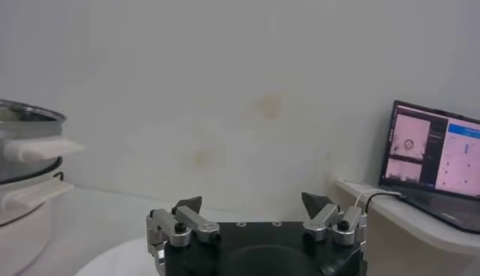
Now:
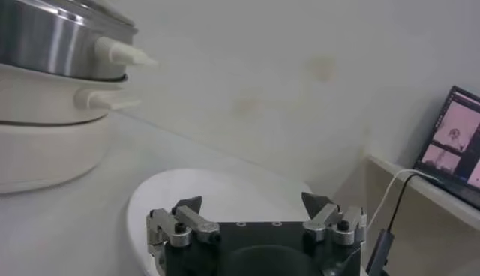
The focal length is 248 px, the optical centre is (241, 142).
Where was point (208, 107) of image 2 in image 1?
[167, 164]
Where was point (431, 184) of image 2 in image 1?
[396, 199]
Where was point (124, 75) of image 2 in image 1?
[55, 163]
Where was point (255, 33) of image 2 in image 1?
[198, 88]
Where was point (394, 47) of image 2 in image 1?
[331, 76]
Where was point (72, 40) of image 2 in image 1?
out of view
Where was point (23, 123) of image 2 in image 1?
out of view
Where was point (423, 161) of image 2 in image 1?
[387, 176]
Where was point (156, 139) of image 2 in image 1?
[116, 208]
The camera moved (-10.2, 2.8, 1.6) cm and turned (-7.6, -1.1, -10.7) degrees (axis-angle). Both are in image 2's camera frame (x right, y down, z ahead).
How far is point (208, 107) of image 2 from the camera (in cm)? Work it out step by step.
Match in image 1: (167, 164)
Lens distortion: small
With the camera's turn undone = (167, 164) rotated by (7.6, 1.1, 10.7) degrees = (172, 118)
Parallax in x = 172 - 208 = -36 px
Pixels from centre = 172 - 241 = -69 px
Depth = (focal length * move right - pixels from centre * move ahead) / parallax = (248 * (-10.2) - (-69) * 1.6) / (-36) = (-2529.6 - (-110.4)) / (-36) = -2419.2 / (-36) = 67.2 cm
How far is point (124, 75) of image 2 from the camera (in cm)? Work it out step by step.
Match in image 1: (55, 163)
Lens distortion: small
With the camera's turn undone = (55, 163) rotated by (7.6, 1.1, 10.7) degrees = (63, 96)
Parallax in x = 63 - 124 = -61 px
Pixels from centre = 63 - 241 = -178 px
Depth = (focal length * move right - pixels from centre * move ahead) / parallax = (248 * (-10.2) - (-178) * 1.6) / (-61) = (-2529.6 - (-284.8)) / (-61) = -2244.8 / (-61) = 36.8 cm
